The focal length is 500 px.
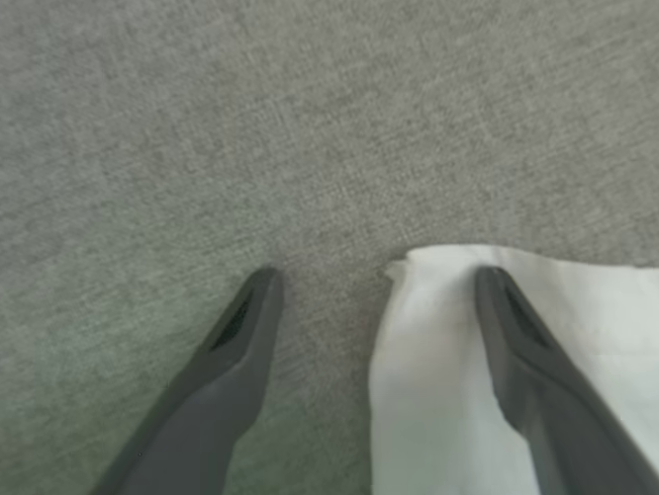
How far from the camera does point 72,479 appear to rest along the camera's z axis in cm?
9.5

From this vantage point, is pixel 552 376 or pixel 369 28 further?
pixel 369 28

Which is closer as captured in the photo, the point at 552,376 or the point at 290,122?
the point at 552,376

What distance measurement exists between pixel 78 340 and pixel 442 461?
2.84 inches

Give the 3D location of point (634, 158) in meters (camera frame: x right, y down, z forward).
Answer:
(0.062, -0.018, 0.096)

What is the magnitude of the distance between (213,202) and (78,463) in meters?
0.055

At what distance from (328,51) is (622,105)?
0.061 metres

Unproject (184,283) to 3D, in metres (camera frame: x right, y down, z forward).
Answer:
(-0.027, 0.007, 0.095)

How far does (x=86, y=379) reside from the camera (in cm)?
9.5

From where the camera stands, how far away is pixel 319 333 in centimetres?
9.5

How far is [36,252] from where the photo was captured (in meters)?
0.095

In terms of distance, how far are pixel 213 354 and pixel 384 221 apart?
0.040m

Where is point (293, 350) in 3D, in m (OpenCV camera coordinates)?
(-0.007, 0.020, 0.095)

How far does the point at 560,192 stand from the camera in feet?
0.316

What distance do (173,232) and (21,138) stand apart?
34mm

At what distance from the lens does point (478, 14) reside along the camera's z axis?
0.097 metres

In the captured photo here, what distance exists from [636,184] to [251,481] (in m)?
0.097

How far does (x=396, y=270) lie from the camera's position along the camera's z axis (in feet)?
0.313

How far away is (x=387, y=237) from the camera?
0.096 m

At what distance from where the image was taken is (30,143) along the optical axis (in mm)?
96

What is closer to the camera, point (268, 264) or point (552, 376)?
point (552, 376)
